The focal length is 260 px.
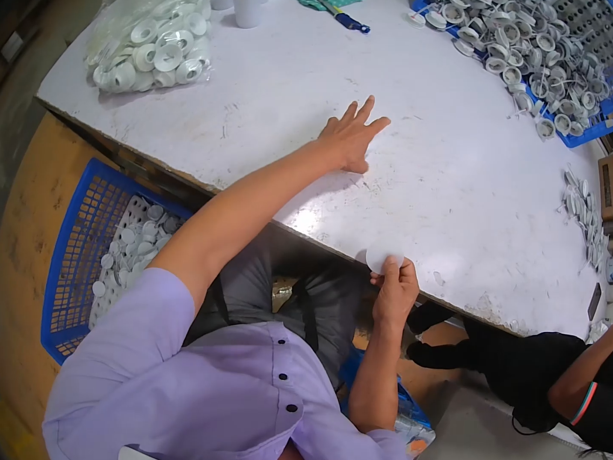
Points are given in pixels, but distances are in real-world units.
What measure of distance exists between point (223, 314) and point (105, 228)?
38.06 inches

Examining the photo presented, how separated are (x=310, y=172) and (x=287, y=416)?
11.29 inches

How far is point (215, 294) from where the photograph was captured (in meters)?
0.497

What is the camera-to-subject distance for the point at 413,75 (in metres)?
0.523

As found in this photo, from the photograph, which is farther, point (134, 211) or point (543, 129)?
point (134, 211)

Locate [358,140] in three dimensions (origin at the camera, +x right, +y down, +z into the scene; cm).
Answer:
(7.3, -12.9, 35.7)

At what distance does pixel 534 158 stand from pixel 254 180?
0.823 metres

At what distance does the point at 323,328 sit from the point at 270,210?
0.325 meters

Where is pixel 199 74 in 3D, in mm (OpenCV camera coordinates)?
(-224, -309, 428)

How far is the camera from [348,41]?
51.7 centimetres

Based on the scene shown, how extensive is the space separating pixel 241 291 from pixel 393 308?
0.319 metres

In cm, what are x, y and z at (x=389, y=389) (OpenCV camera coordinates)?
(12.7, 25.8, 35.0)

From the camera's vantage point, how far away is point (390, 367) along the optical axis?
35.4 centimetres

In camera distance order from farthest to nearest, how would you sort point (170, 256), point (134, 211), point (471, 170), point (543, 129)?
point (134, 211) → point (543, 129) → point (471, 170) → point (170, 256)

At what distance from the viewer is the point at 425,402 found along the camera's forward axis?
126.3 centimetres

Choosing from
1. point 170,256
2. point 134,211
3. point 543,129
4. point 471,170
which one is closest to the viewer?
point 170,256

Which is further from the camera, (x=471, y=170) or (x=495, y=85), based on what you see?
(x=495, y=85)

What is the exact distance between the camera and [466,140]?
519 millimetres

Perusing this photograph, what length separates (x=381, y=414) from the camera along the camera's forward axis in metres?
0.337

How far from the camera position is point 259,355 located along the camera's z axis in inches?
12.91

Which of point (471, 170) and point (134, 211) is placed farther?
point (134, 211)

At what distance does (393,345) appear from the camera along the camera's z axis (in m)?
0.358

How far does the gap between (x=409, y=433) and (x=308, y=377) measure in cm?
52.8
